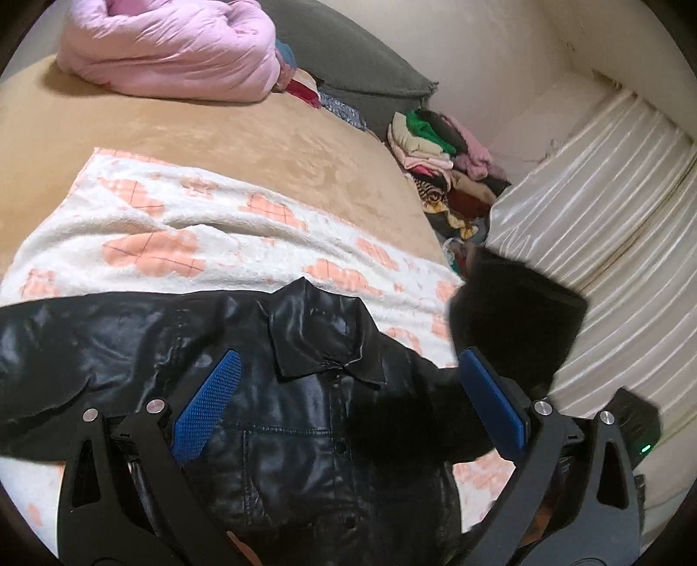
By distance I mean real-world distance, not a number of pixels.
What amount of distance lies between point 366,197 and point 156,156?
0.654m

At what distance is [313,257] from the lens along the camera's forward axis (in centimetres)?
49.2

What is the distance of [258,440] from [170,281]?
0.218 metres

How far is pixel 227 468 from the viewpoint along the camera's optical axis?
0.653 ft

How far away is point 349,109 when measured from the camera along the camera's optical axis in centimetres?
153.6

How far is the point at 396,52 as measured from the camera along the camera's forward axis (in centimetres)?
143.6

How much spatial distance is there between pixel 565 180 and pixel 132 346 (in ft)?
7.560

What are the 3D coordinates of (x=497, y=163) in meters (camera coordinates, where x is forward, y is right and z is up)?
(2.011, 1.355, 1.046)

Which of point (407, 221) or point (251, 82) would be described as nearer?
point (251, 82)

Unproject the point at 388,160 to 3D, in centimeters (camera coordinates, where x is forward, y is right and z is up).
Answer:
(141.3, 22.5, 66.4)

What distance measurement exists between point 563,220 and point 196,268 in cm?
208.8

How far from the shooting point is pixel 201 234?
0.342 meters

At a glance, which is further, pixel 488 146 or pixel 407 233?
pixel 488 146

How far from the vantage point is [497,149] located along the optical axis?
207.6cm

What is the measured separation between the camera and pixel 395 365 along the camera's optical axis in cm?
44.1

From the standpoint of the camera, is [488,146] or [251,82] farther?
[488,146]

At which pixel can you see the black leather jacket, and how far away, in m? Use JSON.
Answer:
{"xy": [305, 418], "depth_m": 0.296}

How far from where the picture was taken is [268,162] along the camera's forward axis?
24.08 inches
